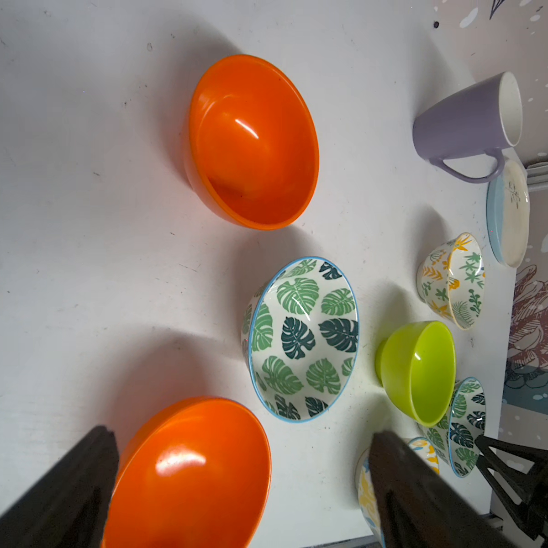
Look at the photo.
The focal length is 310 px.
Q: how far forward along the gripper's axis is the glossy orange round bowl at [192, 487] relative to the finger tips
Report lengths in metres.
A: about 0.071 metres
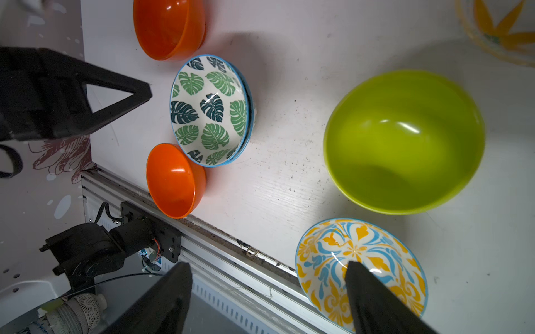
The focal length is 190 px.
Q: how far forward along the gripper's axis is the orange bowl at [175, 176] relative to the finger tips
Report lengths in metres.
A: about 0.214 metres
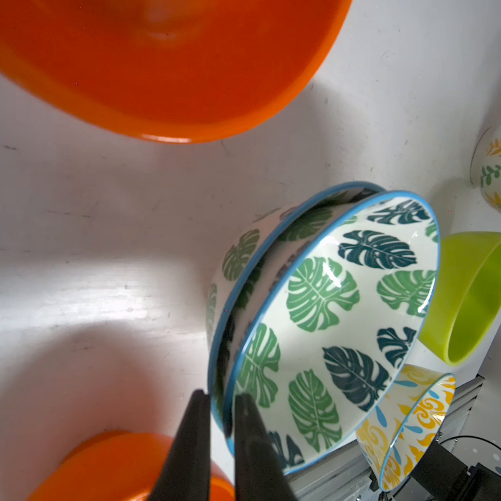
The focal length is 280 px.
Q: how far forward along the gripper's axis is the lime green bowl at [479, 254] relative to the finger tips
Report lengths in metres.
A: about 0.119 metres
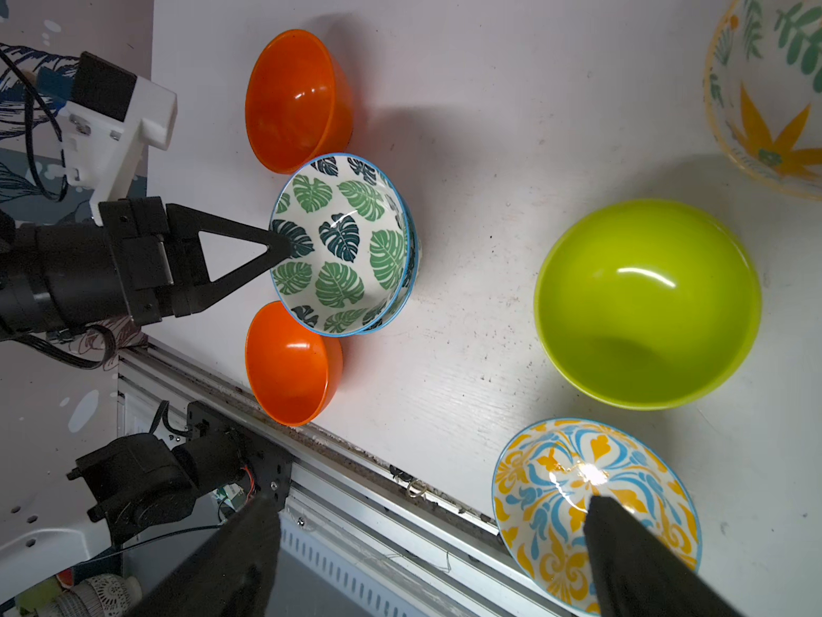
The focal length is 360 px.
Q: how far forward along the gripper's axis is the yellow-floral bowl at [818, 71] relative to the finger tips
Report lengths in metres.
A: about 0.177 metres
